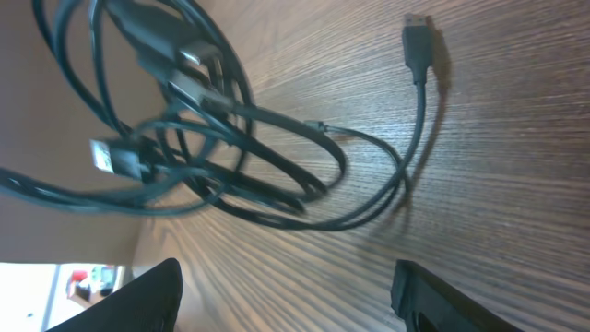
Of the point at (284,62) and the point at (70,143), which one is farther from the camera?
the point at (70,143)
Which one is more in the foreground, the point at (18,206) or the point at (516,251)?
the point at (516,251)
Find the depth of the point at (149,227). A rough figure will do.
29 inches
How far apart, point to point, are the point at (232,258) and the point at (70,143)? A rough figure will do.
26 inches
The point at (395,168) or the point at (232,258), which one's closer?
the point at (395,168)
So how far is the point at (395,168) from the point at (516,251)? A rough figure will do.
3 inches
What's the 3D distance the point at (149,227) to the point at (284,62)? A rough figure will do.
24 inches
